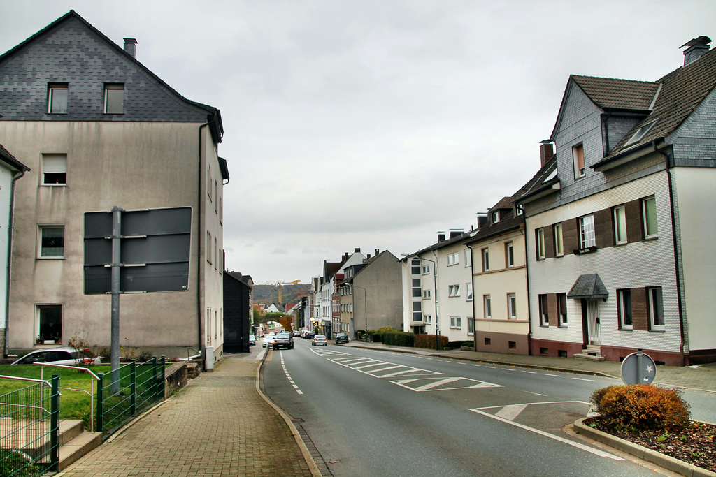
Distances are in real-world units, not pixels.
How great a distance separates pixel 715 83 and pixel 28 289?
1041 inches

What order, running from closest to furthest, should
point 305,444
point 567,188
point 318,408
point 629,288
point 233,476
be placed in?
point 233,476
point 305,444
point 318,408
point 629,288
point 567,188

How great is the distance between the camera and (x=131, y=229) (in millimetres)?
9469

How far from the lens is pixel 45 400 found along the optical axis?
6336mm

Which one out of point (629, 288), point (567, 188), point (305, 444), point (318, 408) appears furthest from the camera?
point (567, 188)

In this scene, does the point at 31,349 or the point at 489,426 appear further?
the point at 31,349

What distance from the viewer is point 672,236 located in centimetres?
1766

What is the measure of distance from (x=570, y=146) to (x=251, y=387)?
1716 cm

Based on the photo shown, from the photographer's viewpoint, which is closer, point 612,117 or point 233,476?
point 233,476

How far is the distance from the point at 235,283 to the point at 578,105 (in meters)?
26.8

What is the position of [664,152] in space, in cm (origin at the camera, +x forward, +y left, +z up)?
(1806, -1025, 287)

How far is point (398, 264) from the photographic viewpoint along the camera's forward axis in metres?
75.2

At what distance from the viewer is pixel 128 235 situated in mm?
9453

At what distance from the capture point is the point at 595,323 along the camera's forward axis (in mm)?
22672

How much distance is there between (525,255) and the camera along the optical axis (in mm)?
28672

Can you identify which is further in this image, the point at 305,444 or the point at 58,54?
the point at 58,54

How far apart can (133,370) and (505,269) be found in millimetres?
24437

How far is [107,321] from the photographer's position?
21.6 meters

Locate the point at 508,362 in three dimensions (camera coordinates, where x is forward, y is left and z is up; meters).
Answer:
(24.09, -6.72, -5.55)

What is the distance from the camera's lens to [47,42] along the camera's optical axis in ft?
74.2

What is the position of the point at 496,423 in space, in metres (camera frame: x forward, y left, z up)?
(9.84, -2.53, -3.37)

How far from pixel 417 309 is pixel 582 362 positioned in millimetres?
40400

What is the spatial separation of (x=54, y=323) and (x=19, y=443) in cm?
1827
